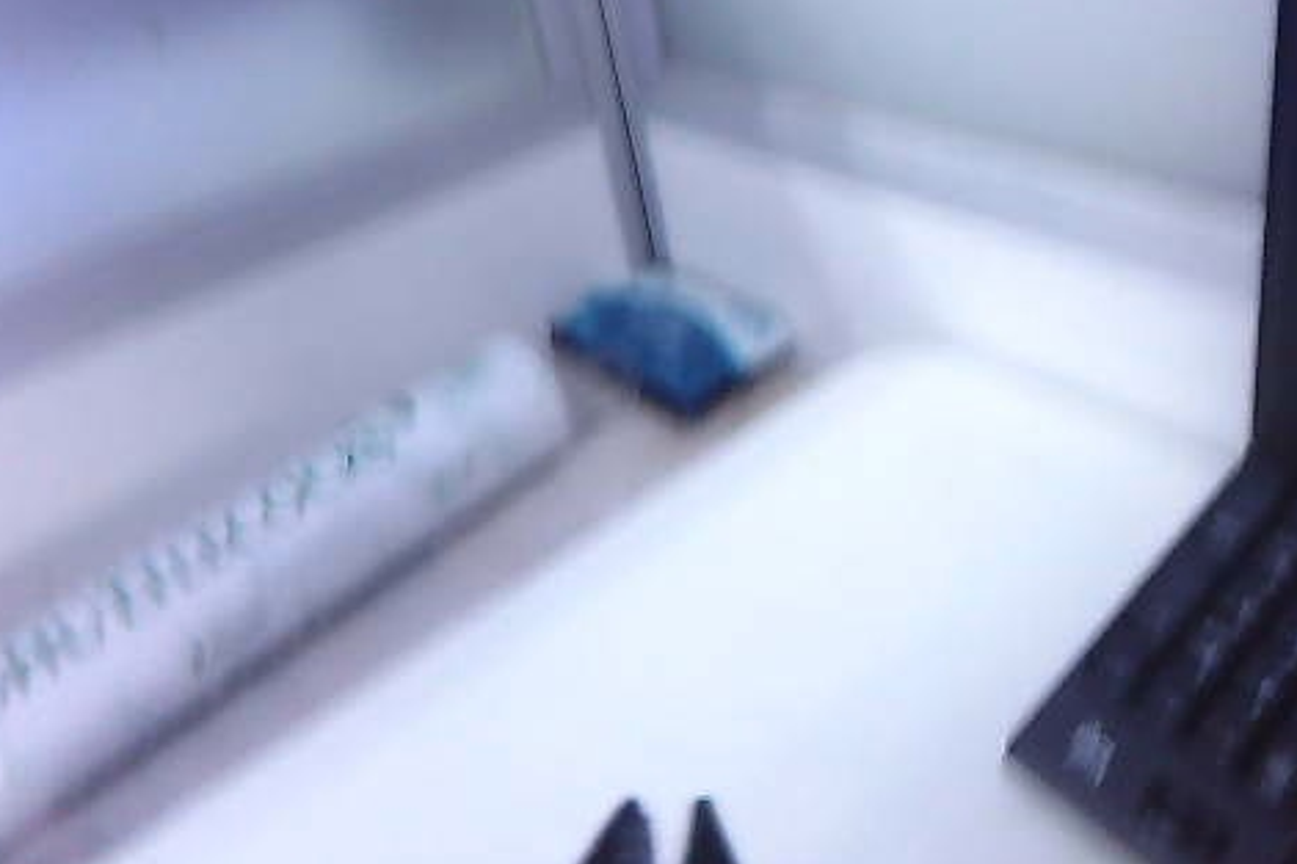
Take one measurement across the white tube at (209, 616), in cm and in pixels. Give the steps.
Real size ≈ 6.5 cm
Edge pixels: (156, 541), (242, 663)
Size in pixels = √((242 − 156)² + (663 − 541)²) = 149 px
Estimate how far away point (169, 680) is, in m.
0.533
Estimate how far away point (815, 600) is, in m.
0.489
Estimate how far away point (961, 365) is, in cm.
61.5
